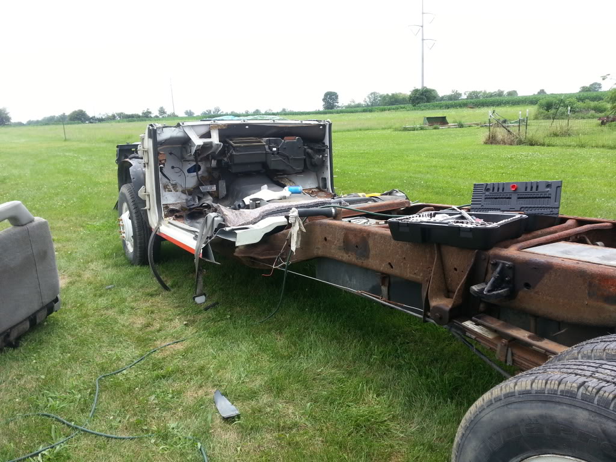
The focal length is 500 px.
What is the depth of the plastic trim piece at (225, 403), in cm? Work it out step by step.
Edge pixels: (214, 392), (237, 416)
True size ≈ 20.4 cm
Size in the image = sqrt((237 - 214)^2 + (416 - 392)^2) = 33 px
Depth = focal length * true size / size in the image = 500 * 20.4 / 33 = 309.1 cm
